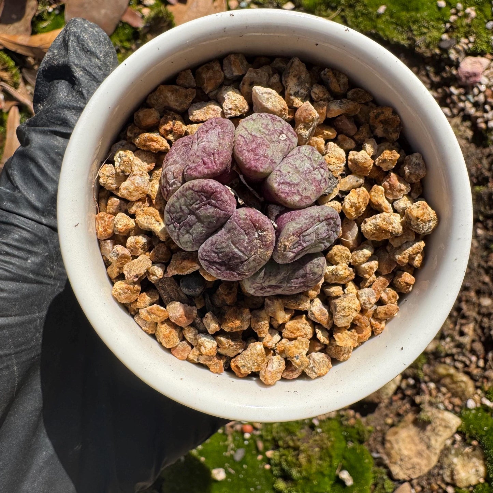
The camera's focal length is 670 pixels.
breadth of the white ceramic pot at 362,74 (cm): 8.9
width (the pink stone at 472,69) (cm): 1.1
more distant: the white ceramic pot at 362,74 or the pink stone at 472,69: pink stone
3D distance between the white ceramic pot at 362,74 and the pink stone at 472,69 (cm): 7.4
